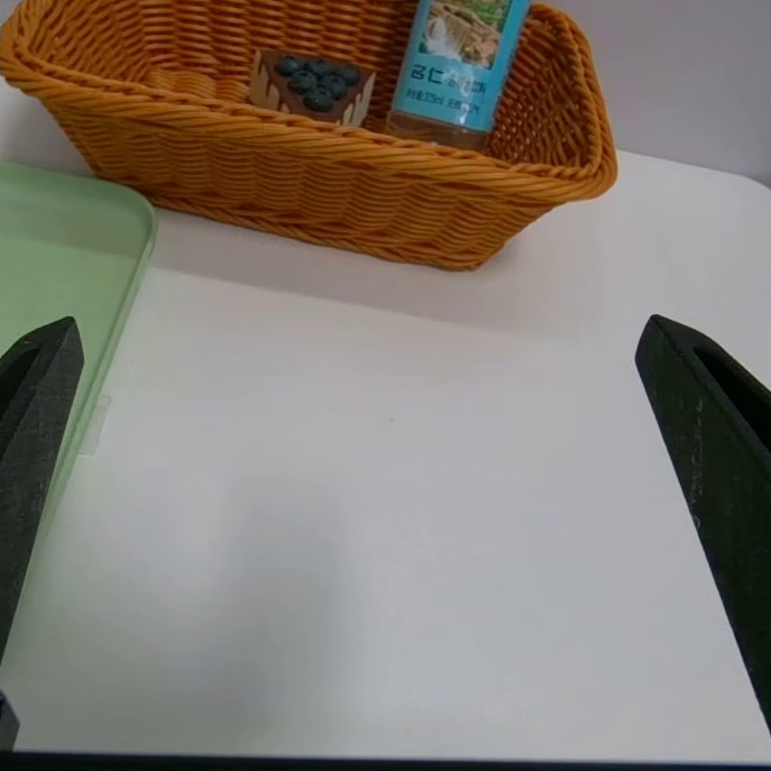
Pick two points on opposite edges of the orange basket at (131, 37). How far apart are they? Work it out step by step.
Physical size: about 28.9 cm
Edges: (1, 28), (615, 162)
Apparent size = sqrt((615 - 1)^2 + (162 - 28)^2) = 628 px
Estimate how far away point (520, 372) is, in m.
0.366
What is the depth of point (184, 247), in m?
0.385
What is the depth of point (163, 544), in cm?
27.8
